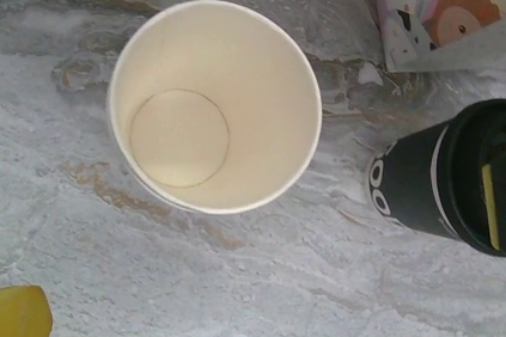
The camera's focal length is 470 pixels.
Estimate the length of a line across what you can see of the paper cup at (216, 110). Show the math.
True size ≈ 8.7 cm
Endpoints: (154, 18), (275, 198)
Size in pixels = √((275 - 154)² + (198 - 18)²) = 217 px
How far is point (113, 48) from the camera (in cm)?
30.4
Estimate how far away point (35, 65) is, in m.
0.286
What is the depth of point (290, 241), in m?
0.327
